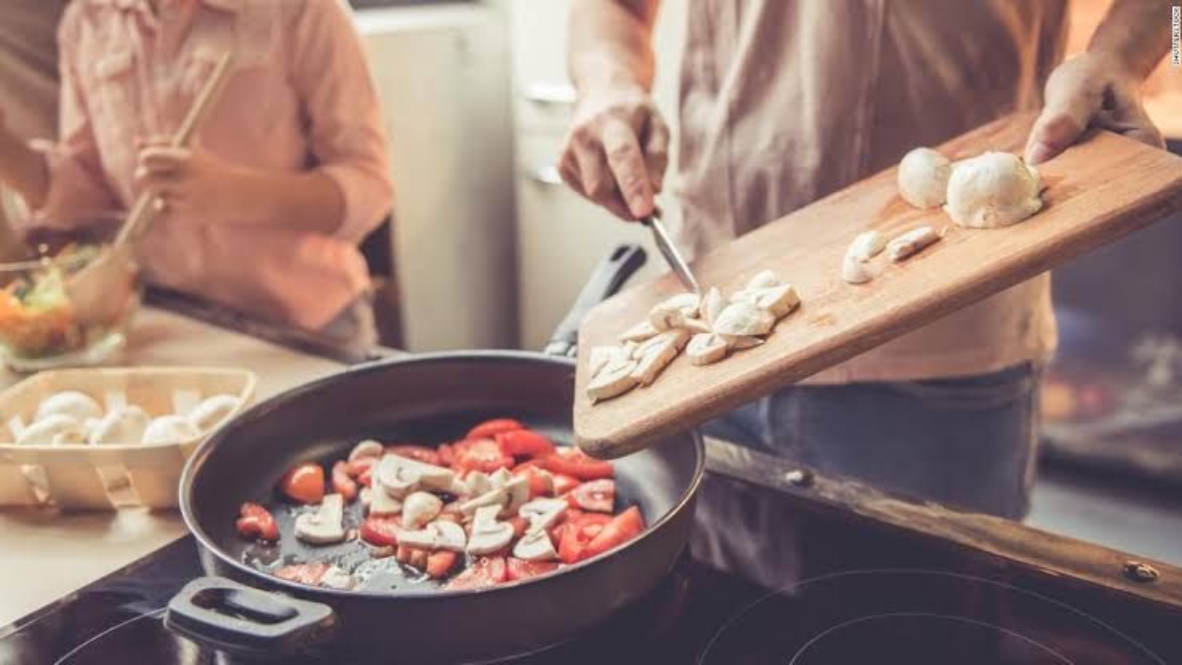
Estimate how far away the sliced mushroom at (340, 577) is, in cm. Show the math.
Endpoints: (322, 574), (356, 586)
Actual span ≈ 2.7 cm
Span in the image = √((356 - 322)² + (586 - 574)²) = 36 px
Focal length ≈ 1020 px
Depth = focal length · actual span / span in the image = 1020 · 2.7 / 36 = 76.5 cm
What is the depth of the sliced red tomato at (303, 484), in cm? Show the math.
Endpoints: (281, 484), (325, 484)
Actual span ≈ 4.1 cm
Span in the image = 325 - 281 = 44 px
Depth = focal length · actual span / span in the image = 1020 · 4.1 / 44 = 95.0 cm
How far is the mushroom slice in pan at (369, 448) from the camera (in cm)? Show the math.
Endpoints: (348, 454), (384, 450)
Actual span ≈ 3.5 cm
Span in the image = √((384 - 348)² + (454 - 450)²) = 36 px
Depth = focal length · actual span / span in the image = 1020 · 3.5 / 36 = 99.2 cm
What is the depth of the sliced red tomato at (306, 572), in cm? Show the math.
Endpoints: (277, 569), (324, 576)
Actual span ≈ 3.6 cm
Span in the image = √((324 - 277)² + (576 - 569)²) = 48 px
Depth = focal length · actual span / span in the image = 1020 · 3.6 / 48 = 76.5 cm
